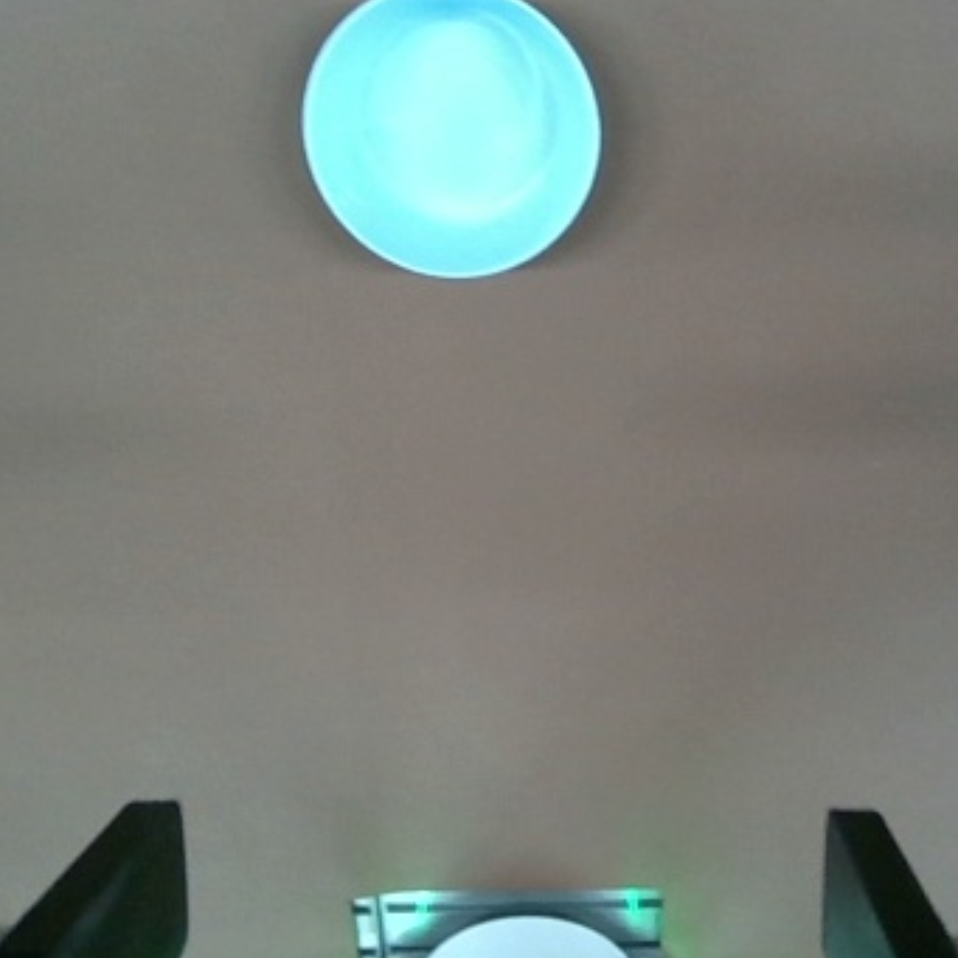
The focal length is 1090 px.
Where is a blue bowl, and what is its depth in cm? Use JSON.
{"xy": [448, 108], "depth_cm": 48.1}
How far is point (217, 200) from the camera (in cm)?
49.7
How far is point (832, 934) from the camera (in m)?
0.144
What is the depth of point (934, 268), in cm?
52.1
